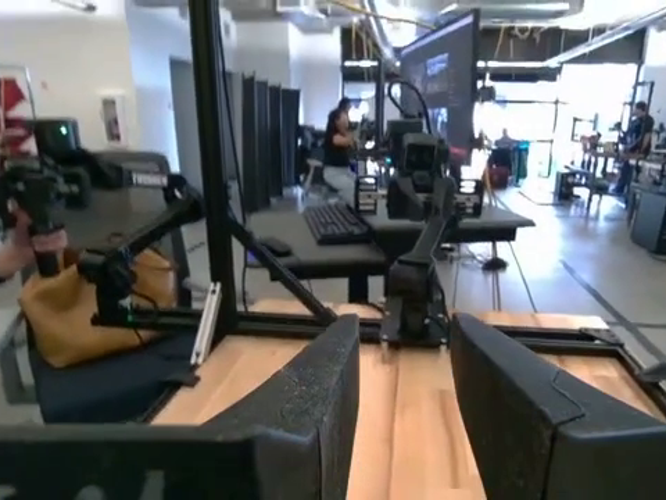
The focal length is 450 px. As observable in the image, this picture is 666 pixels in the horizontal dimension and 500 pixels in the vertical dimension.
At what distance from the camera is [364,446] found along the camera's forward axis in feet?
1.89

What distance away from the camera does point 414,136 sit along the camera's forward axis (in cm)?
62.4

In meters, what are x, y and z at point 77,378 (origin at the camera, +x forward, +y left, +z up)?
(1.196, 0.653, -0.330)

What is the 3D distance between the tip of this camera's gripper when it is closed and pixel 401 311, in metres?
0.74

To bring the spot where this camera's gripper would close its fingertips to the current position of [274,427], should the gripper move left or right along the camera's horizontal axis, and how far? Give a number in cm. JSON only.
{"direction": "left", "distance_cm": 2.6}

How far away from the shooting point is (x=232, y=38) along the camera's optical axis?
5491mm

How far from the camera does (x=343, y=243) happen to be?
123.3cm

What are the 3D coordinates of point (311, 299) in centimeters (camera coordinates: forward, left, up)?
(83.7, 3.8, -9.1)

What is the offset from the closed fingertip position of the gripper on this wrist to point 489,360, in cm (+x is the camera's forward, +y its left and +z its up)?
(-2.9, -1.0, -0.1)

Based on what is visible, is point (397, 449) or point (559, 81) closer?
point (397, 449)

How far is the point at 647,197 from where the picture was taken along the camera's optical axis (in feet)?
13.93

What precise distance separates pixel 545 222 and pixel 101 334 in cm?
484.7

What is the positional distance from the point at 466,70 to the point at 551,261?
338.2 cm

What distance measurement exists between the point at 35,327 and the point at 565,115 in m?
5.75

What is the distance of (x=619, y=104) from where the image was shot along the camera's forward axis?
5.18m

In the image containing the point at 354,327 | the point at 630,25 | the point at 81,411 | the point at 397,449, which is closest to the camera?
the point at 354,327

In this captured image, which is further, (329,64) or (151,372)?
(329,64)

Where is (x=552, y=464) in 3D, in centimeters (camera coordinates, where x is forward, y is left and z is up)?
(5.9, -3.0, -2.9)

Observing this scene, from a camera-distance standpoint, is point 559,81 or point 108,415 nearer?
point 108,415

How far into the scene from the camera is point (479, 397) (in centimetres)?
8.5

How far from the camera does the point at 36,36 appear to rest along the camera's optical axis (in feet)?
14.98

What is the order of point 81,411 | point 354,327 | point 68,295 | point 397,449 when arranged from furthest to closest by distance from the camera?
point 68,295 > point 81,411 > point 397,449 > point 354,327

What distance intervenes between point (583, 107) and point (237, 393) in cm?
591.4

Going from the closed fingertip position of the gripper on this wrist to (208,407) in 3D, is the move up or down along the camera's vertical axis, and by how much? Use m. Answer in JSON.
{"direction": "down", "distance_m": 0.207}

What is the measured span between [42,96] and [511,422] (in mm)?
5628

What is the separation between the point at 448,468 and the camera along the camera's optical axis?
53.4 centimetres

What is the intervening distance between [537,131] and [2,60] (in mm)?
5769
